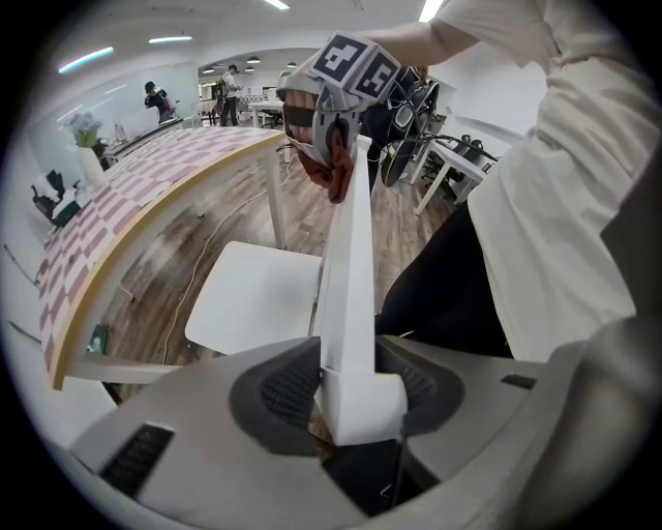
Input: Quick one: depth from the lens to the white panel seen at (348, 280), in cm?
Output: roughly 9.8 cm
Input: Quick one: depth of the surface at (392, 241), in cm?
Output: roughly 131.7 cm
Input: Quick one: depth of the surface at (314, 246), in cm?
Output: roughly 115.6 cm
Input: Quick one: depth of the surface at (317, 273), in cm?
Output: roughly 55.7 cm
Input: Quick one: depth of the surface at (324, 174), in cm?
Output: roughly 25.2 cm
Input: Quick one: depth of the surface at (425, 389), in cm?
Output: roughly 4.8 cm
